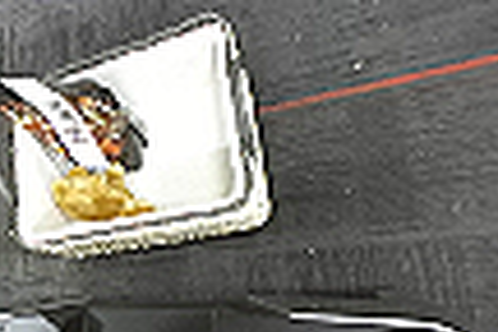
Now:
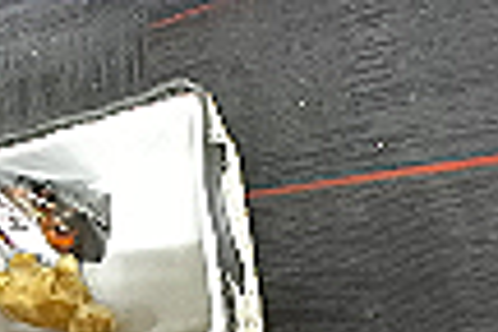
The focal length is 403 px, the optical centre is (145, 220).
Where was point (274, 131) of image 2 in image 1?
[277, 59]
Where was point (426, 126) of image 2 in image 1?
[394, 49]
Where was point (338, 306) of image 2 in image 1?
[325, 188]
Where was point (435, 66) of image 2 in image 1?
[402, 2]
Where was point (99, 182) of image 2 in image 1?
[136, 106]
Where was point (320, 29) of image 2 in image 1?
out of view
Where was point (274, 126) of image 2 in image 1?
[276, 56]
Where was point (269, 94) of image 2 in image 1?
[273, 31]
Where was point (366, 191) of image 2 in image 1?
[347, 101]
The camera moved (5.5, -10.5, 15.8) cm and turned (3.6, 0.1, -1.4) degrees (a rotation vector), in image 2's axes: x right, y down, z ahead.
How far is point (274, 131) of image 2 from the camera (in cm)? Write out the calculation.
In image 1: (277, 59)
Lens distortion: small
Corrected for the turn = (277, 59) rotated by (-3.6, -0.1, 1.4) degrees = (277, 91)
Disparity in y = 91 - 131 = -40 px
Pixels from centre = 91 - 220 = -129 px
Depth = (focal length * move down - pixels from centre * move ahead) / disparity = (403 * (-10.5) - (-129) * 15.8) / (-40) = (-4231.5 - (-2038.2)) / (-40) = -2193.3 / (-40) = 54.8 cm
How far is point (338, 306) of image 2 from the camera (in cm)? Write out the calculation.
In image 1: (325, 188)
Lens distortion: small
Corrected for the turn = (325, 188) rotated by (-3.6, -0.1, 1.4) degrees = (324, 218)
Disparity in y = 218 - 306 = -88 px
Pixels from centre = 218 - 220 = -2 px
Depth = (focal length * move down - pixels from centre * move ahead) / disparity = (403 * (-10.5) - (-2) * 15.8) / (-88) = (-4231.5 - (-31.6)) / (-88) = -4199.9 / (-88) = 47.7 cm
